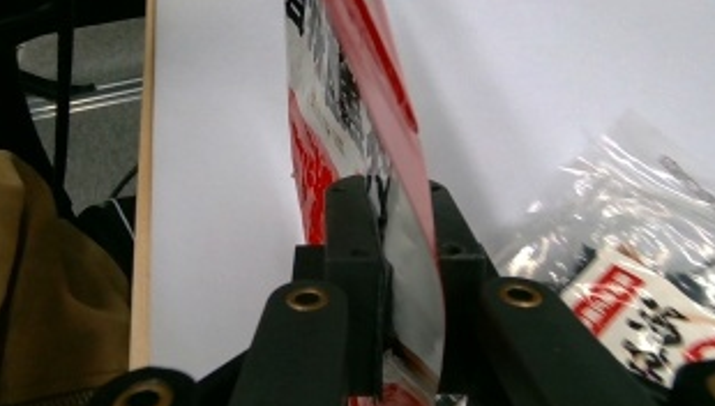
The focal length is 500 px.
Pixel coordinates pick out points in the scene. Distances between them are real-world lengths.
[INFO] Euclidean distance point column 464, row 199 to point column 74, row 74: 1.418m
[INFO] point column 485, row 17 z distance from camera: 0.337m
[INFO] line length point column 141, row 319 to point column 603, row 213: 0.225m
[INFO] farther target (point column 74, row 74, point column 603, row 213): point column 74, row 74
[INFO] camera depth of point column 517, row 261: 0.224m
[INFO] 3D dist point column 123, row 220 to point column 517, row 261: 0.290m
